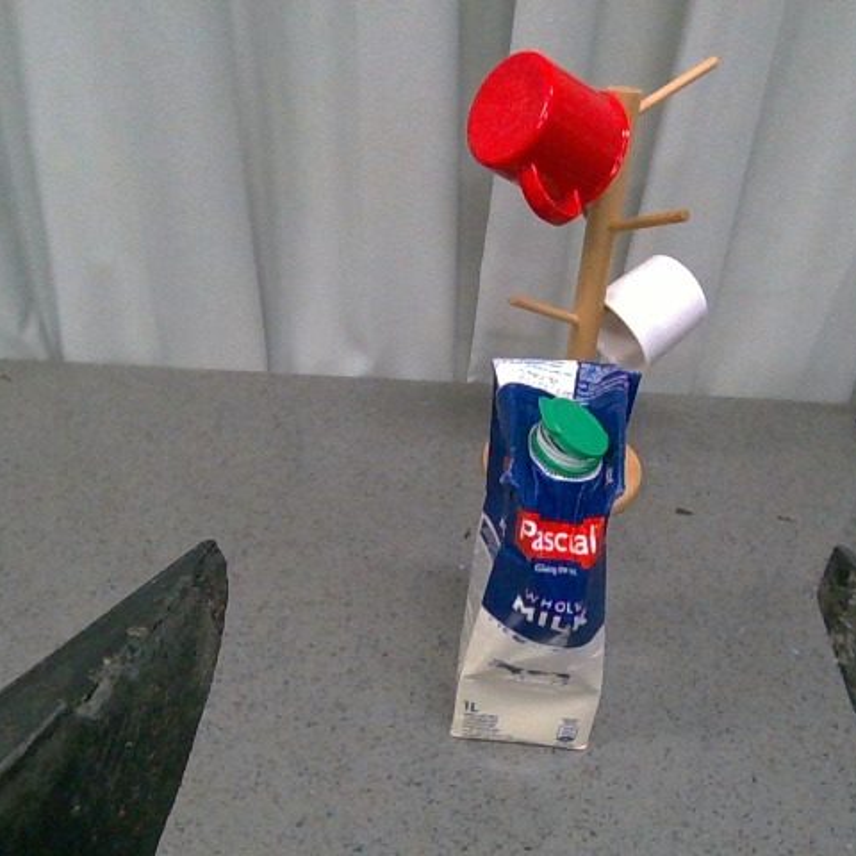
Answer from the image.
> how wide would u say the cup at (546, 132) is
9.2 cm
